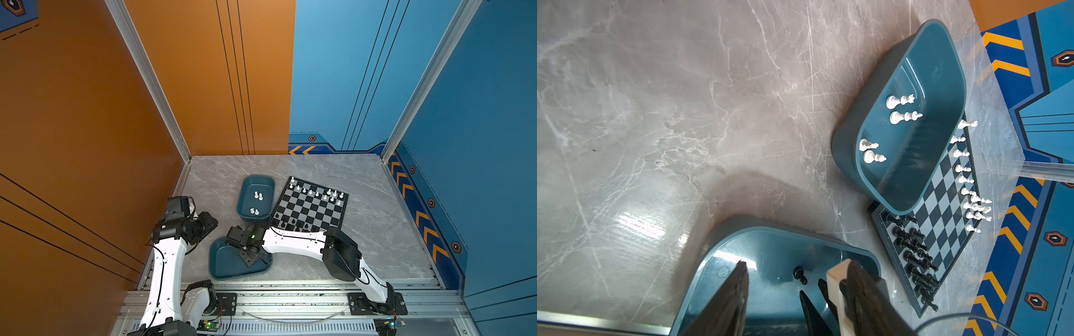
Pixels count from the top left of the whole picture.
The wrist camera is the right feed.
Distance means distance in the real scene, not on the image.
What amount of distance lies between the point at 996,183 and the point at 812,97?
0.70 metres

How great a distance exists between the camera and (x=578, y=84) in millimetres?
157

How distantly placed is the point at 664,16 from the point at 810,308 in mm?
328

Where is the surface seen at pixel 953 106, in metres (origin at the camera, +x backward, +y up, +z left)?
(-0.326, 0.094, -0.267)

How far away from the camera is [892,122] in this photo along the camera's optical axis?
0.33 m

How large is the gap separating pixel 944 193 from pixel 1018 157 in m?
0.51

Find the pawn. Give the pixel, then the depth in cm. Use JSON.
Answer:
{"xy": [800, 274], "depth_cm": 26.9}

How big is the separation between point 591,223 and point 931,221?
523 mm

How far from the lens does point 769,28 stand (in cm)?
22.2

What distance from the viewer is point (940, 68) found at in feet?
1.02

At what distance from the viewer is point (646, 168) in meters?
0.18

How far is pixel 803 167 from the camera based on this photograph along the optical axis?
264 millimetres

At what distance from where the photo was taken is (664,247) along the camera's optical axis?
19.8 cm

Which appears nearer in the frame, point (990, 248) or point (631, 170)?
point (631, 170)

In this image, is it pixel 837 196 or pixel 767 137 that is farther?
pixel 837 196

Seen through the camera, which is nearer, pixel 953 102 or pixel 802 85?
pixel 802 85

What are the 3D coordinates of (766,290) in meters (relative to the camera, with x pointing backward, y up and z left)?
(-0.258, -0.161, 0.044)

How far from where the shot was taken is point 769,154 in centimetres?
24.0
